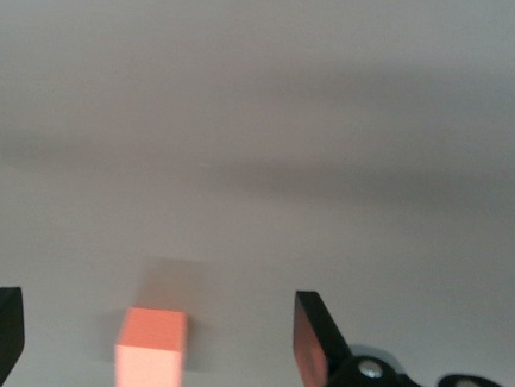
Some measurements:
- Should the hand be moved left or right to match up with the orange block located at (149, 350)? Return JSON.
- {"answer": "left"}
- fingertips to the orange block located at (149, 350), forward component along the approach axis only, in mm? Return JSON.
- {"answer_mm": 267}
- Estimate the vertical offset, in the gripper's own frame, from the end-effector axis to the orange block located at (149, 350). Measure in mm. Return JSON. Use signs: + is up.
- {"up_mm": -187}
